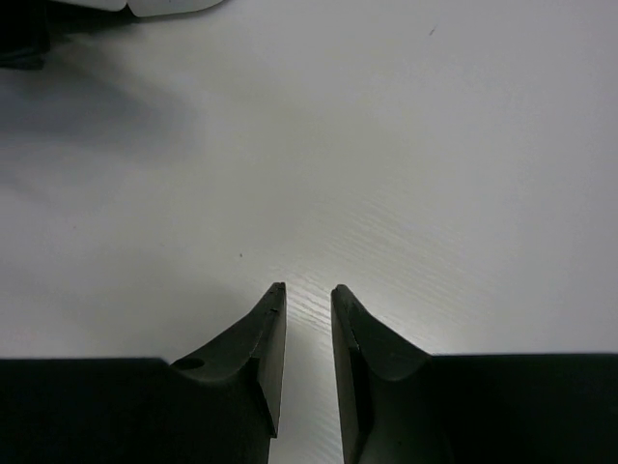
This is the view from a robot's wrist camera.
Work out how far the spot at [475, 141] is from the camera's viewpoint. Approx. 29.2 centimeters
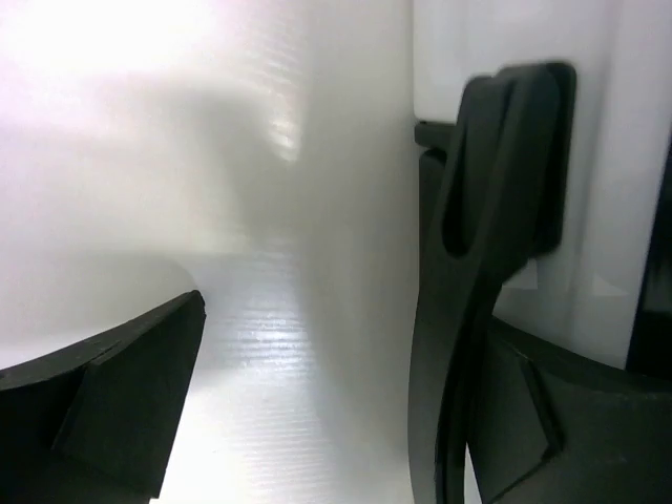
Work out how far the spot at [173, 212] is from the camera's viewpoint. Approx. 13.4 centimeters
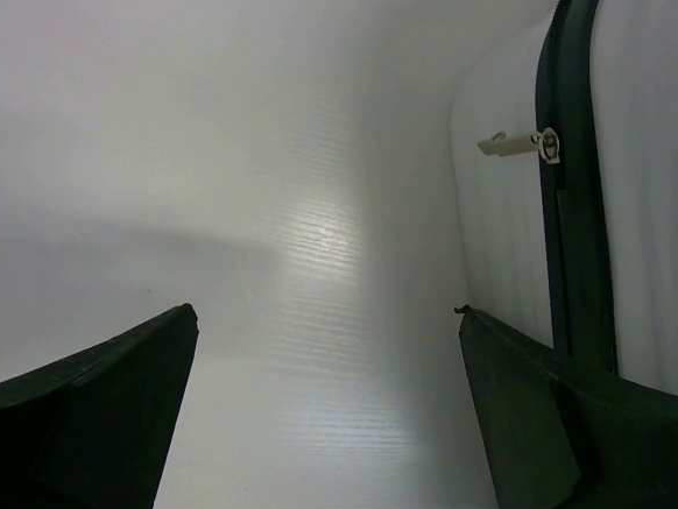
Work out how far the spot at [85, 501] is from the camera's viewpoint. Approx. 8.8 centimeters
